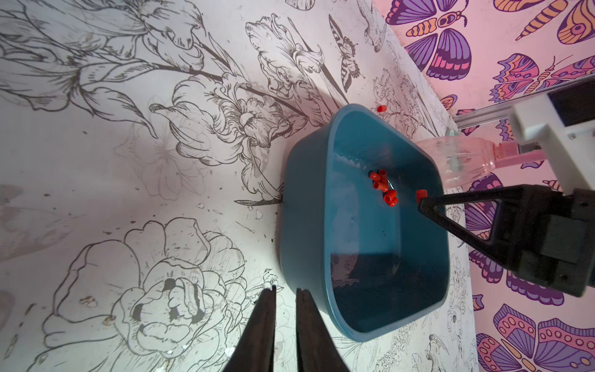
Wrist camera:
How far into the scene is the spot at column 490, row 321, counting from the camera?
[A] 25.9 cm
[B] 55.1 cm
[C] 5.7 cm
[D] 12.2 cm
[B]
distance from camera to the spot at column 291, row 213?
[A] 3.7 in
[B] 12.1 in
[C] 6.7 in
[C]
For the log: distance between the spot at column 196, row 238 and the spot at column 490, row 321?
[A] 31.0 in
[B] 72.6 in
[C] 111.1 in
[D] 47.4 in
[A]
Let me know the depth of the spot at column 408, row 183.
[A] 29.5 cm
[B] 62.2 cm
[A]
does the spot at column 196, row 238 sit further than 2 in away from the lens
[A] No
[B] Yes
[B]
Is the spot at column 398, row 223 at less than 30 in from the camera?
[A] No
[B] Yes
[B]
